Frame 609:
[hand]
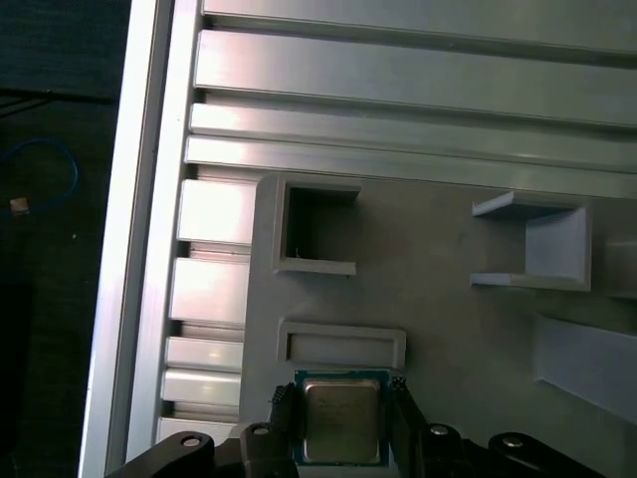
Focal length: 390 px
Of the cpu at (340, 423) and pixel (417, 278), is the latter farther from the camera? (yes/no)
yes

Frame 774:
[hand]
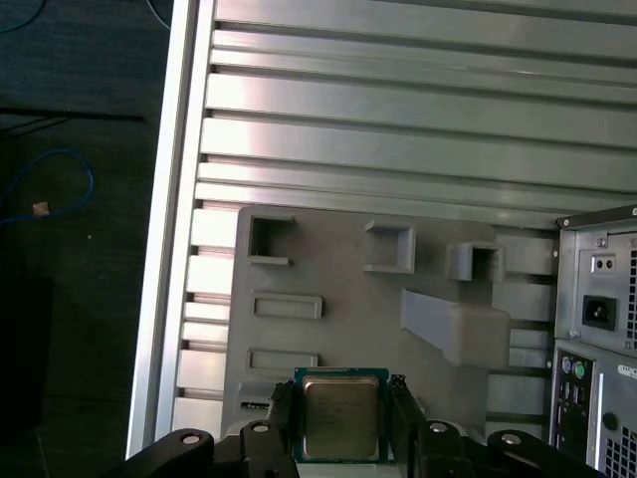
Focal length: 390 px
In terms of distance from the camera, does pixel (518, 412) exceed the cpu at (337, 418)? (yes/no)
yes

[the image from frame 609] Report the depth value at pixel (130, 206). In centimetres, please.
19.9 cm, roughly.

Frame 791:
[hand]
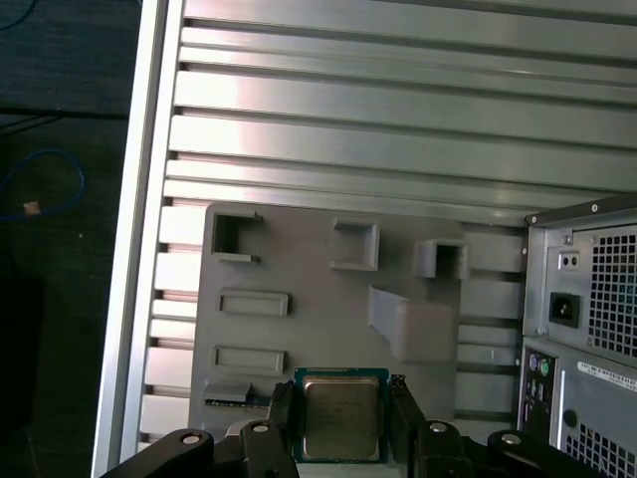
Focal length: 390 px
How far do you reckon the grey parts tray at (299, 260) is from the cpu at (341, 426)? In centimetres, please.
Roughly 18.8 cm.

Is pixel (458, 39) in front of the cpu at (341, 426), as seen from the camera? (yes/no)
no

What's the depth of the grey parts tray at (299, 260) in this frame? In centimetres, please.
That's 32.8 cm.

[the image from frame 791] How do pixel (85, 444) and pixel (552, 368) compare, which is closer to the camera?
Pixel (552, 368) is nearer the lens.

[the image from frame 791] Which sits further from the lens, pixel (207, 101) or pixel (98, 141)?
Pixel (98, 141) is deeper.

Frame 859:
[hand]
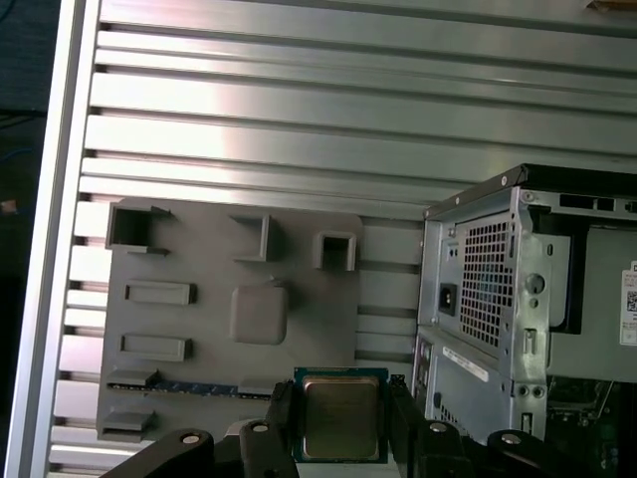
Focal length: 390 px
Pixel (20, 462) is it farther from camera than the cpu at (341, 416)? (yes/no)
yes

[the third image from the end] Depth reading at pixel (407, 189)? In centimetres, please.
Pixel (407, 189) sits about 34.0 cm away.

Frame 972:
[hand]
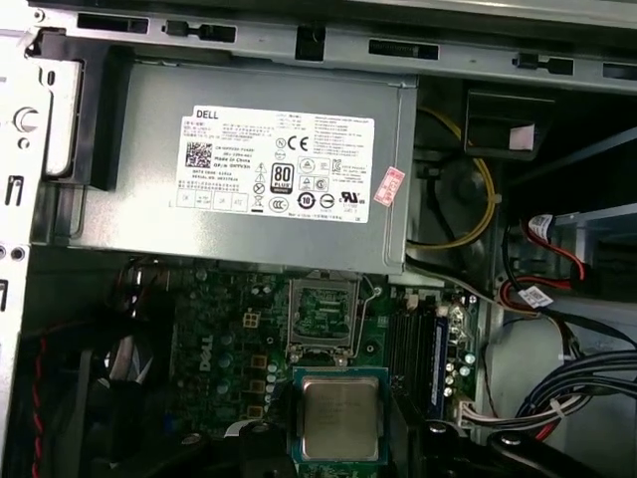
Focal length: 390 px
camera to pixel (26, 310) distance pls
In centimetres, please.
Pixel (26, 310) sits about 14.1 cm away.

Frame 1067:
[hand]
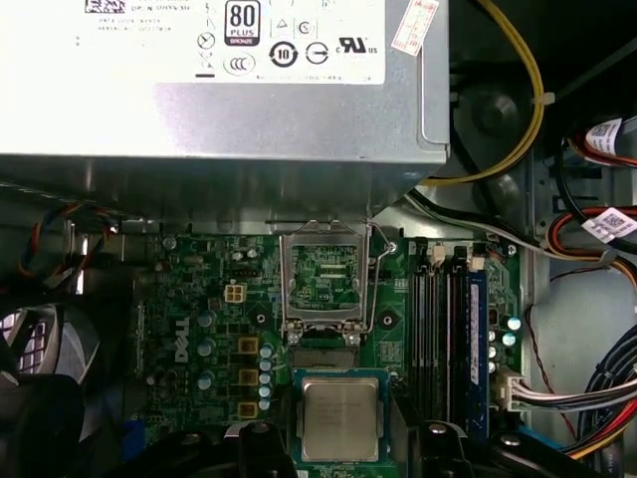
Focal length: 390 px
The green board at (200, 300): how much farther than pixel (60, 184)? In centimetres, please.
Depth difference is 10.1 cm.

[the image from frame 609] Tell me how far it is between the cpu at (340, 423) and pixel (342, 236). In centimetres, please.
Just about 8.5 cm.

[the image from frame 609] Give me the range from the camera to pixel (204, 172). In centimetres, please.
I'd estimate 20.4 cm.

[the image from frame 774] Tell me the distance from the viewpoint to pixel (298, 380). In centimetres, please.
That's 15.3 cm.

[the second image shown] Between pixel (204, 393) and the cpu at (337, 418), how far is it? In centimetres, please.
I get 21.5 cm.

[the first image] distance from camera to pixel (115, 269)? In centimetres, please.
Pixel (115, 269) sits about 19.7 cm away.

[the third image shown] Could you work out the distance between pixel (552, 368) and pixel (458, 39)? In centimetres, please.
Best guess: 28.4 cm.

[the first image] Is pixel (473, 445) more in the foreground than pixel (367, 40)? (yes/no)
yes

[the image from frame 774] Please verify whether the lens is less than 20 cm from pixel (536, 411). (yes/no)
no

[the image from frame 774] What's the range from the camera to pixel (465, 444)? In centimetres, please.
Depth: 10.9 cm.

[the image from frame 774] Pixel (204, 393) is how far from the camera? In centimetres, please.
The depth is 32.9 cm.

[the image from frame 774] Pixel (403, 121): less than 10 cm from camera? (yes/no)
no

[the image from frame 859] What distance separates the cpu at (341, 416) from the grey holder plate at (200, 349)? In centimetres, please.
It's about 22.3 cm.

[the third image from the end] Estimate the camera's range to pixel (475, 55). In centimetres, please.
I'd estimate 36.5 cm.

